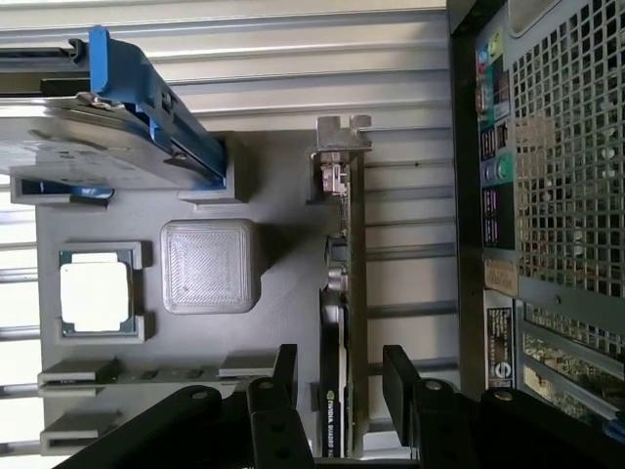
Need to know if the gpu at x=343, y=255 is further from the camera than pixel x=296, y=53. no
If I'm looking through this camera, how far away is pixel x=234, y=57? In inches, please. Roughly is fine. 10 in
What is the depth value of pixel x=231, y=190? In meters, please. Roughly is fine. 0.21 m
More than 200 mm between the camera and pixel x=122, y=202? yes
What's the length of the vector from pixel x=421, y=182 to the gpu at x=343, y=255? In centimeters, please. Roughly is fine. 11 cm
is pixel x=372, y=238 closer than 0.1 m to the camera no
